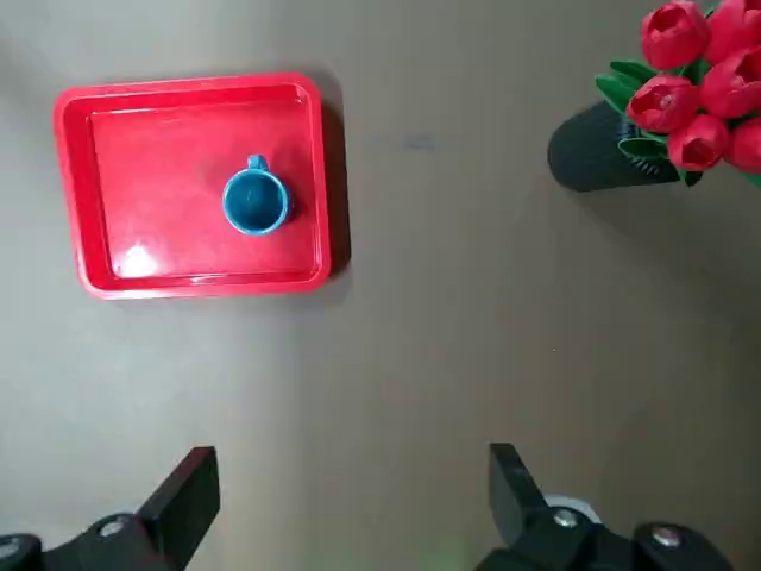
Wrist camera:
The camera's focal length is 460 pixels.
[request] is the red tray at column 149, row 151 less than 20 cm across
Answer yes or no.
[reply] No.
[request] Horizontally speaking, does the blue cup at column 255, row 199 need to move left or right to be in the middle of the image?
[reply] Right.
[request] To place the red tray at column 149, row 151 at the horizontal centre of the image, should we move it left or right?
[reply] Right.
